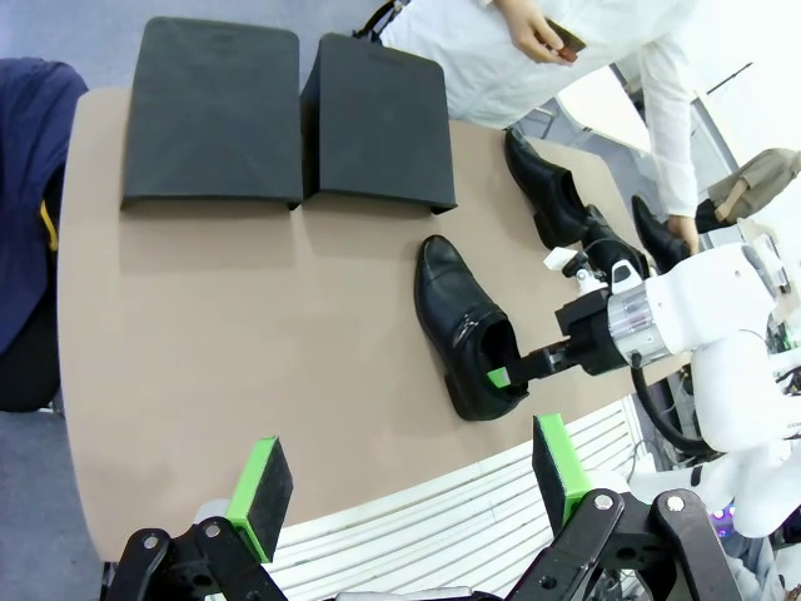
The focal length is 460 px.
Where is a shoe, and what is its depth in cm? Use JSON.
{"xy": [468, 328], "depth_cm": 56.6}
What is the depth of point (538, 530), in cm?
77.1
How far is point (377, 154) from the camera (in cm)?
59.2
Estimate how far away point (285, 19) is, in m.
1.891
